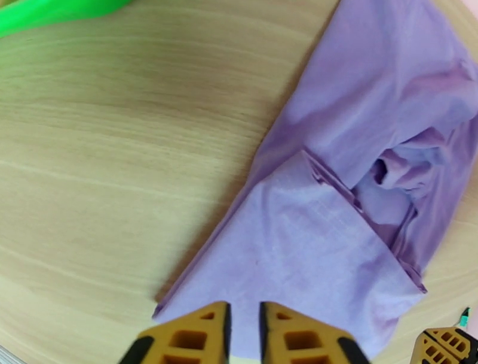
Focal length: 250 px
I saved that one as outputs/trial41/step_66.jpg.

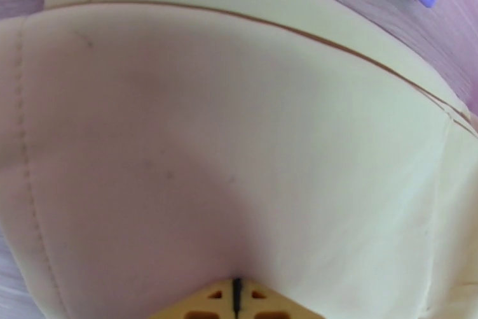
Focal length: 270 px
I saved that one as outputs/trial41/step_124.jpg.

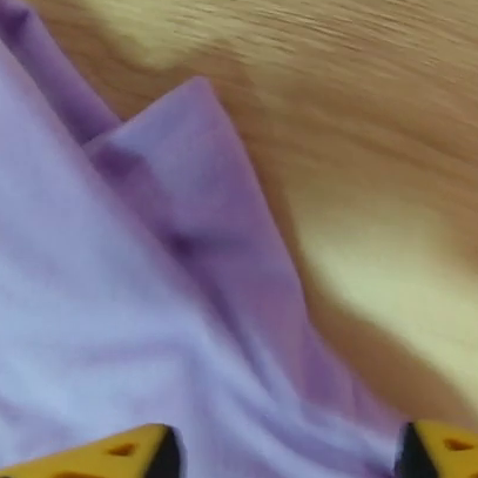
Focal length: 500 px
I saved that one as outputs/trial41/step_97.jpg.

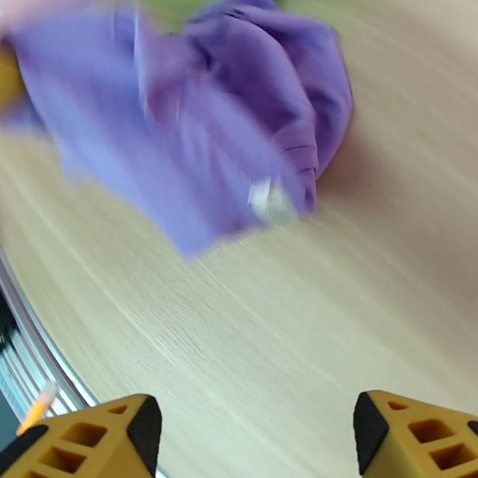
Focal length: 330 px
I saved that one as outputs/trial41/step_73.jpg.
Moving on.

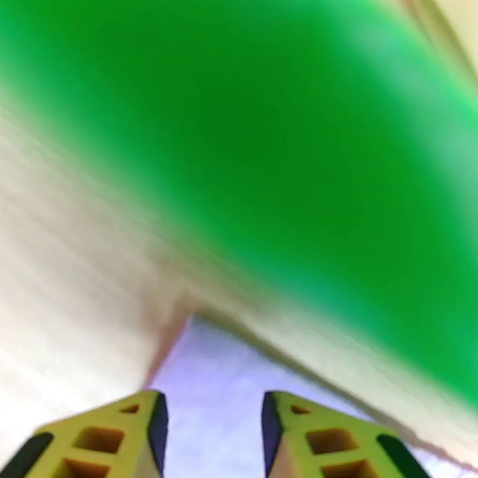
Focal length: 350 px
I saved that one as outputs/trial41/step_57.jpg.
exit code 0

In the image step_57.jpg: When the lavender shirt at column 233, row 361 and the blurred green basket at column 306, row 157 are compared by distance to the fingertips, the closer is the lavender shirt.
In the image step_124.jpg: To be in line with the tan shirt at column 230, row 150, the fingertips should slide 0.3 centimeters to the left.
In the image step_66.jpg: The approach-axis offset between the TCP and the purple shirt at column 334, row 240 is 9.0 centimeters.
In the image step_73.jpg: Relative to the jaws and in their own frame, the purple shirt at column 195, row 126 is 3.0 centimeters to the left, 6.8 centimeters up and 10.0 centimeters forward.
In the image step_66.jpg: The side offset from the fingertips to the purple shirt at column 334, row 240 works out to 7.1 centimeters to the right.
